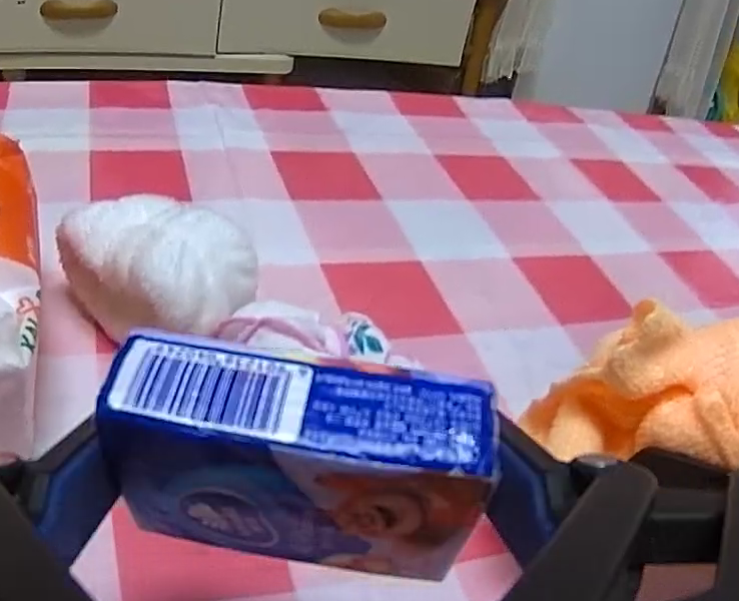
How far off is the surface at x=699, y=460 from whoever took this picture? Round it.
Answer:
0.19 metres
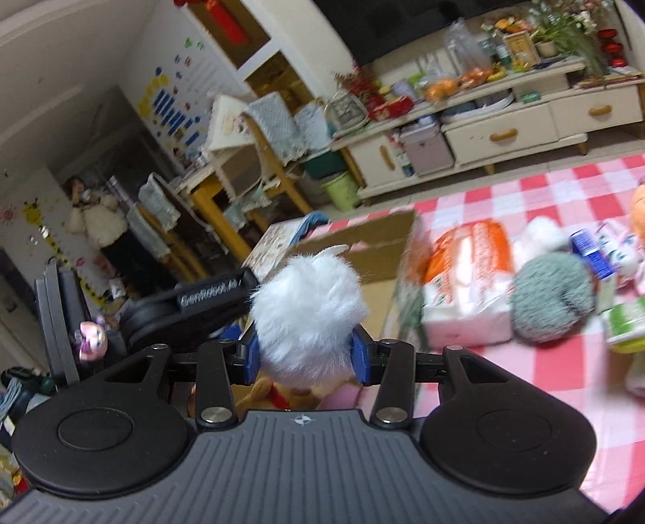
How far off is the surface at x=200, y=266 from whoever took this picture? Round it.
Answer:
2.39 metres
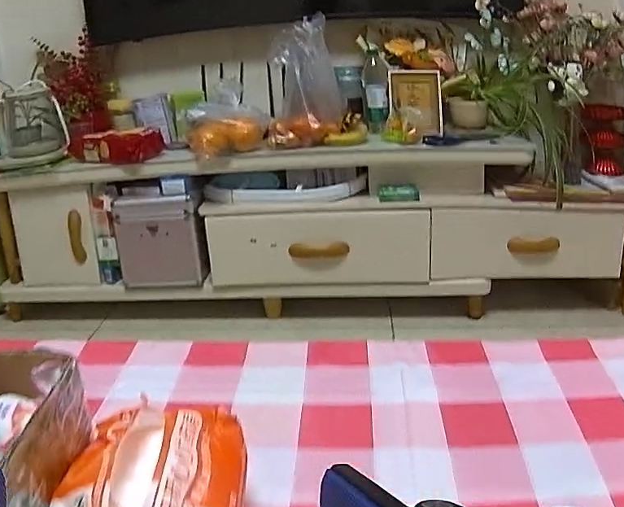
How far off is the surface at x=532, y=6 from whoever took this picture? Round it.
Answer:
1.53 metres
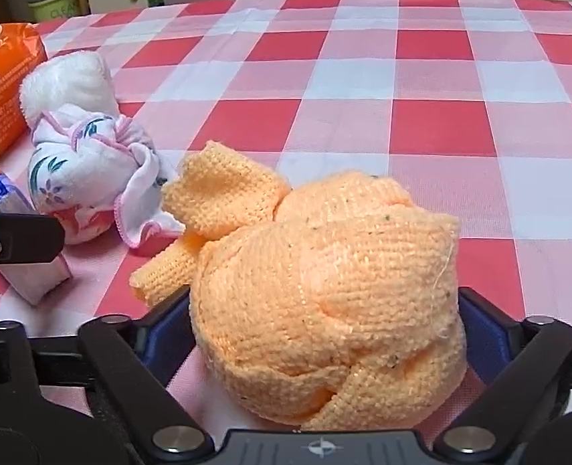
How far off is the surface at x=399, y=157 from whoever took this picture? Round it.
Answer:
0.25 metres
